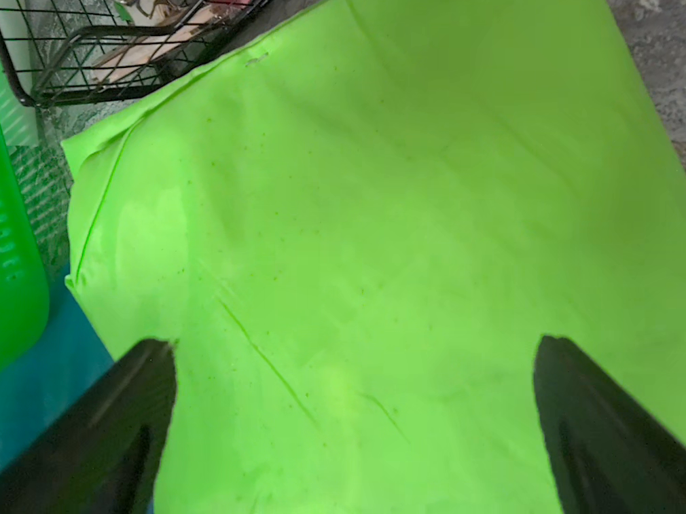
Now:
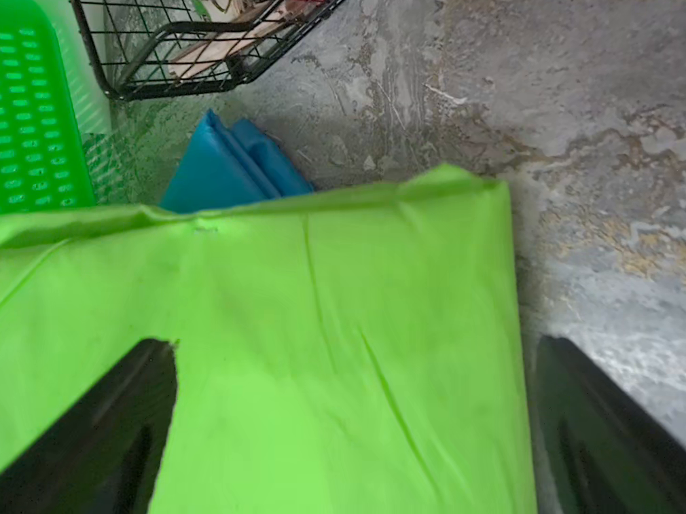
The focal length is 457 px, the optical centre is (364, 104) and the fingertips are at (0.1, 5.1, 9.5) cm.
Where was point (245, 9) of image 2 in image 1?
[170, 14]
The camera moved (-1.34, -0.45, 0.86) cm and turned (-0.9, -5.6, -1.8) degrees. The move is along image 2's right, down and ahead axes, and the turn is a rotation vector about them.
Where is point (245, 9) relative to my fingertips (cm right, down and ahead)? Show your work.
Match in image 1: (170, 14)
Lens distortion: small
With the camera's turn undone = (170, 14) rotated by (0.9, 5.6, 1.8) degrees = (223, 5)
Disparity in x = 223 - 245 = -22 px
Pixels from centre = 223 - 364 = -141 px
Depth = (focal length × move right - pixels from centre × move ahead) / disparity = (457 × (-1.34) - (-141) × 0.86) / (-22) = (-612.38 - (-121.26)) / (-22) = -491.12 / (-22) = 22.3 cm
Right of the camera ≈ -5.8 cm
Down from the camera ≈ -4.3 cm
From the fingertips = (right, down, depth) - fingertips = (-5.8, -4.3, 22.3) - (0.1, 5.1, 9.5) = (-5.9, -9.4, 12.8) cm
Between the fingers? no
